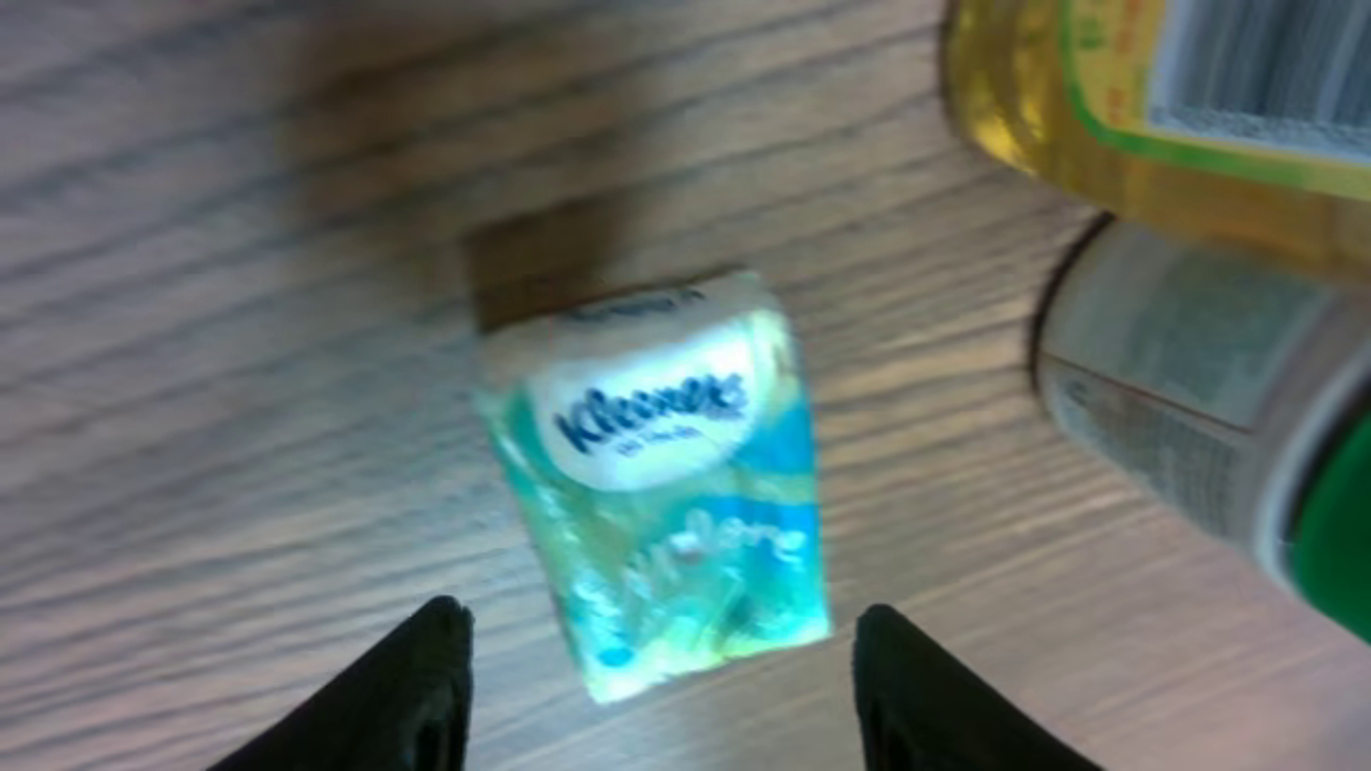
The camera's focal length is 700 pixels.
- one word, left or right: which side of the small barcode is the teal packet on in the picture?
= left
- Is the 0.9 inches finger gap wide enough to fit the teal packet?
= No
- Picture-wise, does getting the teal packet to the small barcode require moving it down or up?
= up
